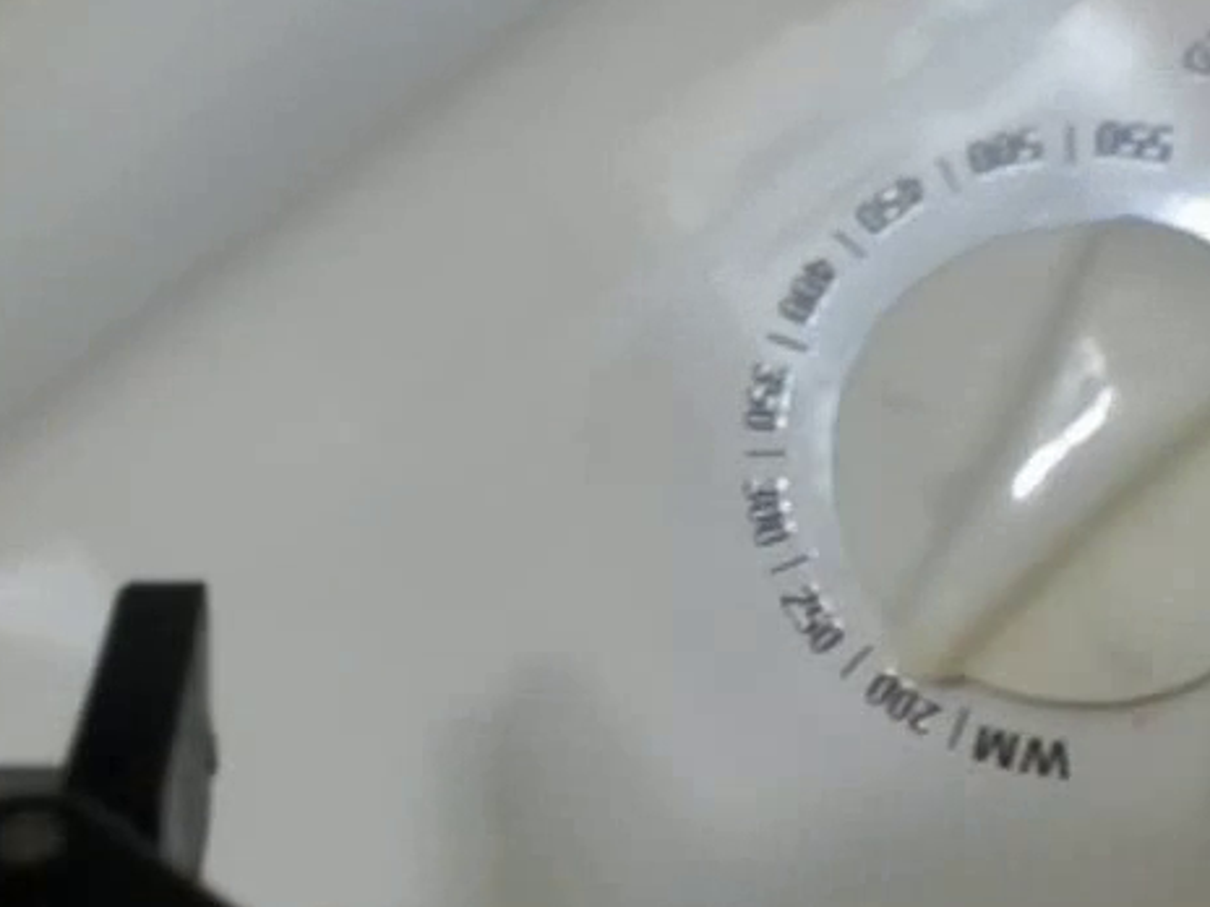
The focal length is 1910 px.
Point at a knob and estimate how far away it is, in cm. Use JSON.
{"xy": [1086, 402], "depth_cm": 20.3}
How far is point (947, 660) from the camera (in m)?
0.21
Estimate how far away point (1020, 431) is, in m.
0.20
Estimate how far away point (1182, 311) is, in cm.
20.1
